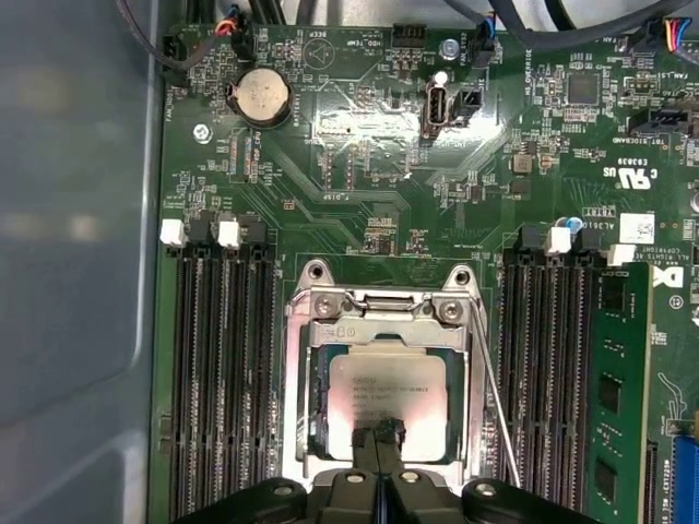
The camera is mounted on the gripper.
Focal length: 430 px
the pale sticker at (x=637, y=226) grip opening: 0.5 in
sensor-to-pale sticker at (x=637, y=226) distance: 6.5 in
